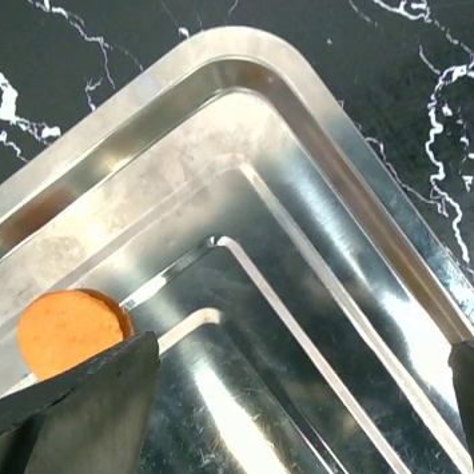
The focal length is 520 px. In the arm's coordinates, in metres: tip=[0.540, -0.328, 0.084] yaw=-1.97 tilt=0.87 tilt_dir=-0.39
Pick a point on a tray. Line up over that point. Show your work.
Tray: pixel (218, 198)
Spot straight below the gripper: (309, 329)
Error right in the picture ≈ -0.037 m
Error up in the picture ≈ 0.054 m
Picture right, in the arm's axes = (cos(yaw), sin(yaw)) = (cos(-1.97), sin(-1.97)) = (-0.389, -0.921)
Picture up, in the arm's axes = (-sin(yaw), cos(yaw)) = (0.921, -0.389)
Move = error right × picture right + error up × picture up = -0.037 × (-0.389, -0.921) + 0.054 × (0.921, -0.389) = (0.064, 0.013) m
Goal = tip + move = (0.540, -0.328) + (0.064, 0.013) = (0.604, -0.315) m
Distance to move = √(0.064² + 0.013²) = 0.065 m
Lined up to begin with (within 0.02 m)? 0.065 ≥ 0.02, so no
